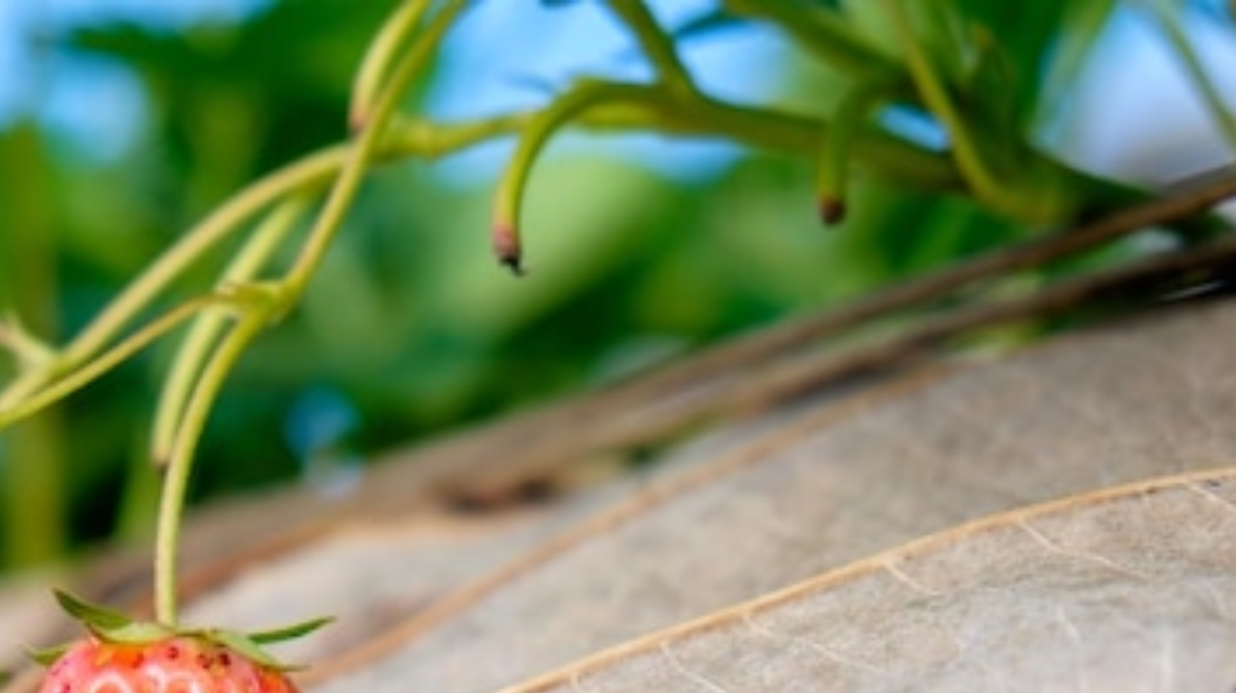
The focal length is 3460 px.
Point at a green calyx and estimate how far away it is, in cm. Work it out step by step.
Location: (162, 631)
Endpoints: (33, 652), (330, 621)
Apparent size = √((330 − 33)² + (652 − 621)²) = 299 px
True size ≈ 2.5 cm
Depth = focal length × true size ÷ apparent size = 3460 × 2.5 ÷ 299 = 28.9 cm
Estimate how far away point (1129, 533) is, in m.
0.285
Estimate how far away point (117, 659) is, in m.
0.287
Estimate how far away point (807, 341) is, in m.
0.366
